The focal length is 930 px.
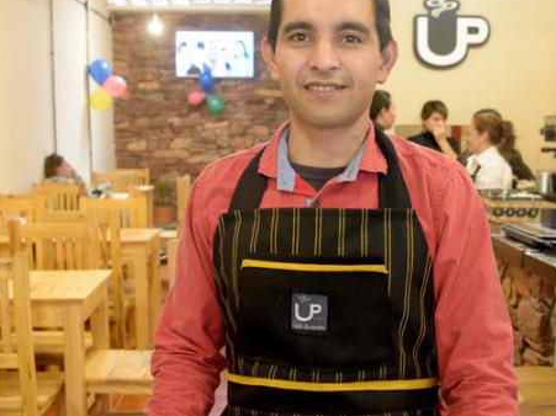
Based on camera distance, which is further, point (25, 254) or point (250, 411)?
point (25, 254)

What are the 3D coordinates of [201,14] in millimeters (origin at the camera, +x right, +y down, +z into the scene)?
(-992, -2552, 12593)

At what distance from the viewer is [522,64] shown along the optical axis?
26.1ft

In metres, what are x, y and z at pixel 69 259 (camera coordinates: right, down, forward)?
(-0.96, 0.24, 4.39)

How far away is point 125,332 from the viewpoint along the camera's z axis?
489cm

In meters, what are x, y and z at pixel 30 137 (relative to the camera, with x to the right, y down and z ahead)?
(-2.18, -0.62, 8.49)

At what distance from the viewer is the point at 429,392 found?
1.41 meters

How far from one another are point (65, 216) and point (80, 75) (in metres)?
6.19

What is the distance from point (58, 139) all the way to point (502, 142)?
5134mm

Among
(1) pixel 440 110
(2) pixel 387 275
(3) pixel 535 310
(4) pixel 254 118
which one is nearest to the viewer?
(2) pixel 387 275

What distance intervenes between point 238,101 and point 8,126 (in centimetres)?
522

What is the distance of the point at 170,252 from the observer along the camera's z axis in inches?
142

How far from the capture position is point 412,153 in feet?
5.00

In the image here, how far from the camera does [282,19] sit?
4.84ft

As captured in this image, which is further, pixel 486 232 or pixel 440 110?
pixel 440 110

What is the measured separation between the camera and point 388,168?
148 cm

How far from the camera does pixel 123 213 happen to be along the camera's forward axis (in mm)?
6083

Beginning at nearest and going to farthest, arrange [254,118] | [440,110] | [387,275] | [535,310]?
1. [387,275]
2. [535,310]
3. [440,110]
4. [254,118]

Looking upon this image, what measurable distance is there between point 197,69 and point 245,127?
38.8 inches

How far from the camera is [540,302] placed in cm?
271

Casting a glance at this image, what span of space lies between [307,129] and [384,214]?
20cm

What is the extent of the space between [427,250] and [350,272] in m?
0.13

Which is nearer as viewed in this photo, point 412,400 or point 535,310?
point 412,400
